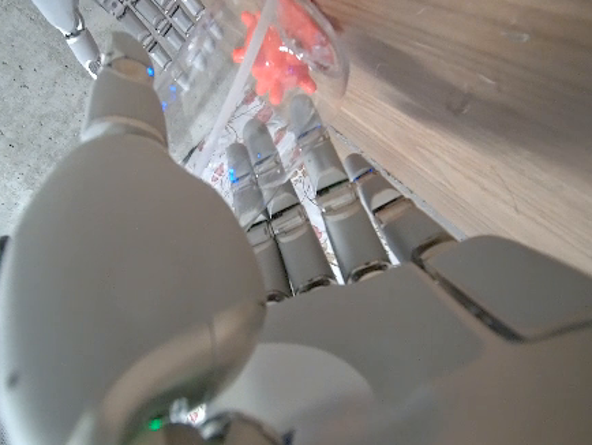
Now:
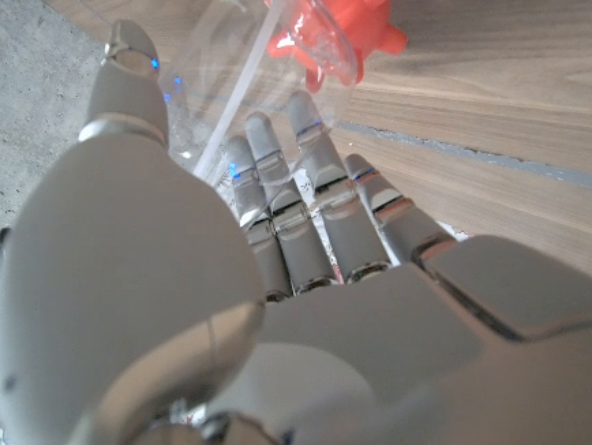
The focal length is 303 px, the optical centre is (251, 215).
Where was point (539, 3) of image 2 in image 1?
[393, 95]
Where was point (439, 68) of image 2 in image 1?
[360, 107]
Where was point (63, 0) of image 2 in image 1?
out of view
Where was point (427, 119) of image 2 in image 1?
[361, 138]
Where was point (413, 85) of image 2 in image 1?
[349, 110]
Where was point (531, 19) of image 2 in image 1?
[393, 102]
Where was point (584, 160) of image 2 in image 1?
[437, 205]
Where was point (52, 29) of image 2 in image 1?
out of view
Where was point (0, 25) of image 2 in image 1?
out of view
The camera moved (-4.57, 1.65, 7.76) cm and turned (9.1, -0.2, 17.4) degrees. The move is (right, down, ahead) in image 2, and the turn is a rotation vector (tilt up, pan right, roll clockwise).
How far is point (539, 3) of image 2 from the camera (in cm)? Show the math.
In image 1: (393, 95)
Lens distortion: small, but non-square pixels can throw off triangulation
Depth by eye ≈ 12.1 cm
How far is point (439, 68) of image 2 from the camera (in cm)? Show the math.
In image 1: (360, 107)
Lens distortion: small, but non-square pixels can throw off triangulation
Depth by eye ≈ 18.3 cm
